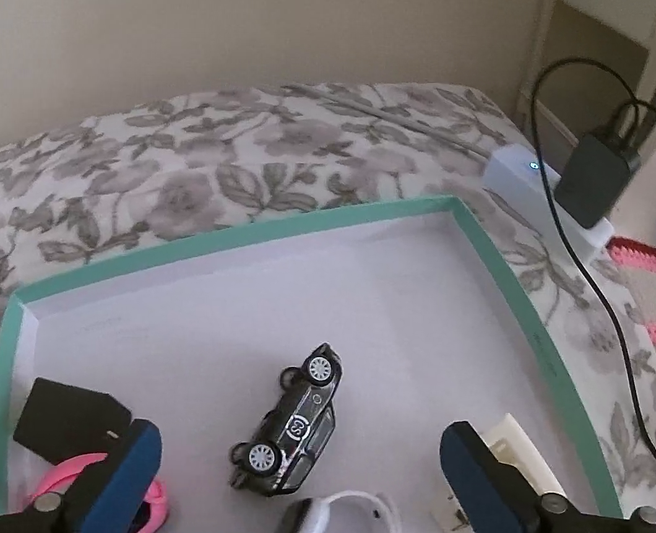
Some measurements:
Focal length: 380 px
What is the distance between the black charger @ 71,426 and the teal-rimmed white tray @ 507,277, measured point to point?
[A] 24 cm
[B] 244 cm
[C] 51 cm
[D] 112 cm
[A]
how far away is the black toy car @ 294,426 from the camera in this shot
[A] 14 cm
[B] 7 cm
[A]
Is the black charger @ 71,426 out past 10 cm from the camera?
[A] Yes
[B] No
[A]
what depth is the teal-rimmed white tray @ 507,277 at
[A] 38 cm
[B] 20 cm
[B]
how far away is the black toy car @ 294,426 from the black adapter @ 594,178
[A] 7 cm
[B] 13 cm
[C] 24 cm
[C]
